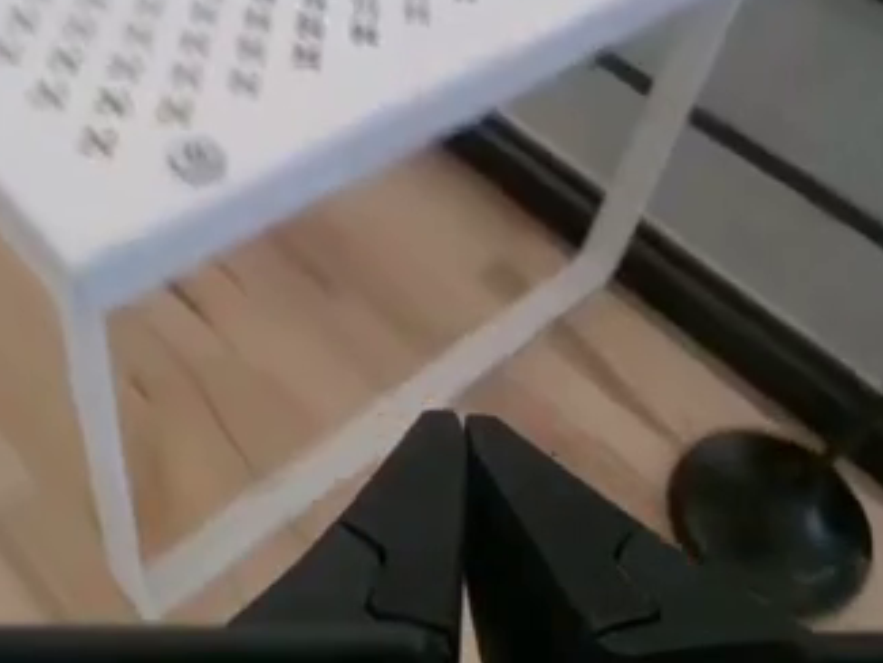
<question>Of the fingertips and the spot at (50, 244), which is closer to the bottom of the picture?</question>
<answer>The fingertips.</answer>
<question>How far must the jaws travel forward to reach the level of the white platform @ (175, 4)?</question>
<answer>Approximately 99 millimetres.</answer>
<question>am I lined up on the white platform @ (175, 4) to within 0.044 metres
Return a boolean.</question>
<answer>False</answer>
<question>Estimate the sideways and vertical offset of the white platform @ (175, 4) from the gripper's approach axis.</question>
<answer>Left: 54 millimetres, up: 49 millimetres.</answer>
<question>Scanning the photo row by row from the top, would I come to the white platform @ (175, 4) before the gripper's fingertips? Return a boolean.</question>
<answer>True.</answer>
